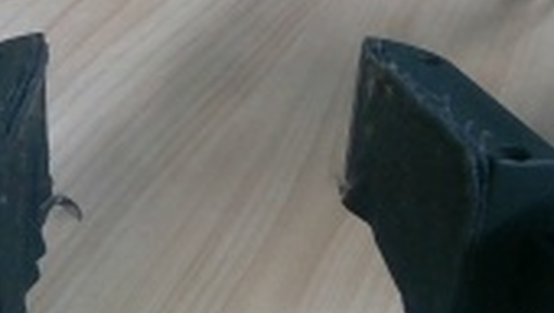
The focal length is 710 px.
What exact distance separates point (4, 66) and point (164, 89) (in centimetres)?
19.8

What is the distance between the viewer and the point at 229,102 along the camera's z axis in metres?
0.292

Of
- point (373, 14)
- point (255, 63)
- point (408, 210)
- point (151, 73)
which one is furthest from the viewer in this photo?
point (373, 14)

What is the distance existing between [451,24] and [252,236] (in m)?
0.180

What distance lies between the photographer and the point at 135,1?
0.303 metres

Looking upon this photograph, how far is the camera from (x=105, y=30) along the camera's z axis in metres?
0.287

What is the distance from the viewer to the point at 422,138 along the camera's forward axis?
0.089 metres

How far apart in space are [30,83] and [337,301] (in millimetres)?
192

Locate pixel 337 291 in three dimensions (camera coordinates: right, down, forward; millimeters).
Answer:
(19, 47, 264)

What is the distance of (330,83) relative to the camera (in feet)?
1.054

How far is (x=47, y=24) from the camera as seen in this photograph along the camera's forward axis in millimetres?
277

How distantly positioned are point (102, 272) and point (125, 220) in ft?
0.070

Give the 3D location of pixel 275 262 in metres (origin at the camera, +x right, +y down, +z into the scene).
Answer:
(-0.002, 0.037, 0.260)

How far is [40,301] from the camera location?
217 mm

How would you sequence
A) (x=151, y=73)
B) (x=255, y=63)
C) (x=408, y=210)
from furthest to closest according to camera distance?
(x=255, y=63) > (x=151, y=73) > (x=408, y=210)

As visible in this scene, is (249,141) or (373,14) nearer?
(249,141)

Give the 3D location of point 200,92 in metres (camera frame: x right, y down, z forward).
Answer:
(-0.032, -0.026, 0.289)

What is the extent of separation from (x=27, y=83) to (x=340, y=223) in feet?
0.679

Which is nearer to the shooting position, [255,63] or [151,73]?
[151,73]

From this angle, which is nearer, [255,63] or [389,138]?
[389,138]

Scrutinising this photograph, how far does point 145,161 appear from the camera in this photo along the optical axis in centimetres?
26.1

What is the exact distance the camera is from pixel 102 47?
28.2 cm
